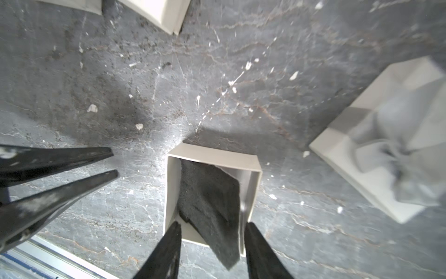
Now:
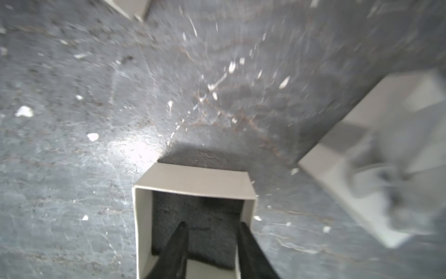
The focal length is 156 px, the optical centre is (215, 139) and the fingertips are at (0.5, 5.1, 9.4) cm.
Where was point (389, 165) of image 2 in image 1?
[390, 140]
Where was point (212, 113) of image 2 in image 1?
[232, 104]
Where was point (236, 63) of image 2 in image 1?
[252, 62]
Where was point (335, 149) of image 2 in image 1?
[341, 130]
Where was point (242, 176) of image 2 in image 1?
[253, 156]
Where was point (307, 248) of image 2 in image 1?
[321, 228]
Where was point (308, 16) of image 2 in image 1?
[314, 16]
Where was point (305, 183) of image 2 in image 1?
[317, 165]
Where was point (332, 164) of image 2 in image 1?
[336, 141]
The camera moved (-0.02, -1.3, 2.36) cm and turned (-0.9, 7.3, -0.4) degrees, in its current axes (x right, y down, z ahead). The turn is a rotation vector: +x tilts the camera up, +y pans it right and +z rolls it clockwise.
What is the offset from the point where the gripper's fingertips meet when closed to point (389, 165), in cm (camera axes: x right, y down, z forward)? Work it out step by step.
Match in image 1: (390, 140)
Lens distortion: small
Without the rotation = (390, 140) rotated by (0.9, -7.3, 0.4) degrees = (351, 139)
Shift in x = 351 - 389 = -38 px
Pixels from centre = 351 - 215 = 136 px
Depth = (focal length * move right - pixels from centre * move ahead) / shift = (156 * (-0.02) - 136 * 2.36) / (-38) = (-3.12 - 320.96) / (-38) = -324.08 / (-38) = 8.5 cm
Right of the camera = (x - centre x) * depth / focal length = (389 - 215) * 8.5 / 156 = 9.5 cm
Down from the camera = (y - centre y) * depth / focal length = (165 - 139) * 8.5 / 156 = 1.4 cm
Offset = (right, down, depth) - fingertips = (9.5, 1.4, 8.5) - (0.5, 5.1, 9.4) = (9.0, -3.7, -0.9) cm
Would the fingertips close on that exact spot? no
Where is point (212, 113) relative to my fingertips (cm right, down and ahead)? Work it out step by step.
Match in image 1: (232, 104)
Lens distortion: small
Without the rotation = (232, 104) rotated by (0.9, -7.3, 0.4) degrees = (212, 102)
Shift in y = 102 - 113 = -11 px
Pixels from centre = 102 - 139 = -37 px
Depth = (focal length * move down - pixels from centre * move ahead) / shift = (156 * (-1.3) - (-37) * 2.36) / (-11) = (-202.8 - (-87.32)) / (-11) = -115.48 / (-11) = 10.5 cm
Right of the camera: about -0.1 cm
Down from the camera: about -1.6 cm
Offset = (right, down, depth) - fingertips = (-0.1, -1.6, 10.5) - (0.5, 5.1, 9.4) = (-0.6, -6.7, 1.1) cm
Would the fingertips close on that exact spot? no
